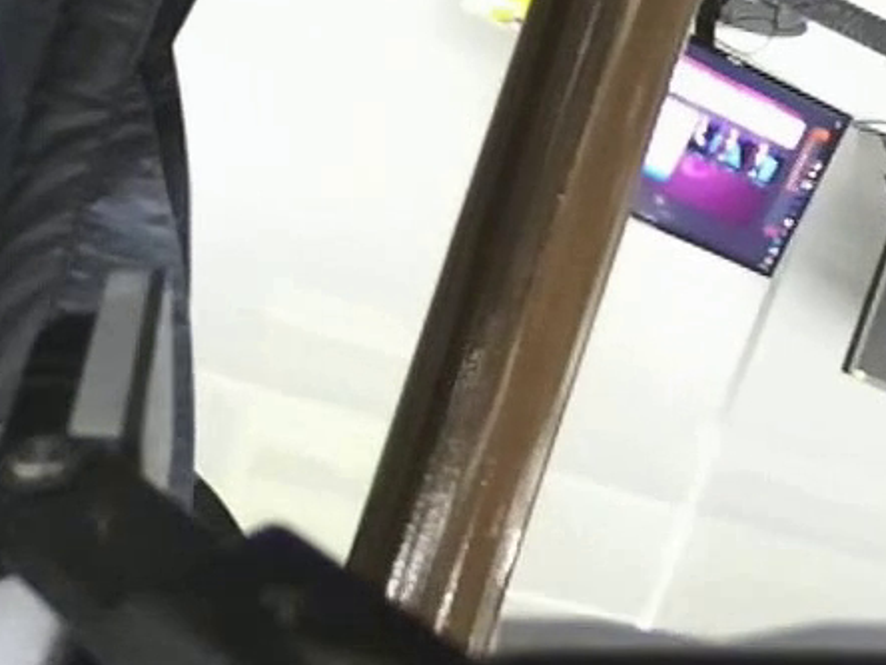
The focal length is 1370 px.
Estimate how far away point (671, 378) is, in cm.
312.5
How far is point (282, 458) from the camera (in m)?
2.731
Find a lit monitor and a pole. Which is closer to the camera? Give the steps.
Lit monitor: pixel (735, 160), depth ~ 264.2 cm
Pole: pixel (609, 32), depth ~ 32.2 cm
Comparison: 32.2 < 264.2
Closer: pole
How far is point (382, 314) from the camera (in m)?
2.769
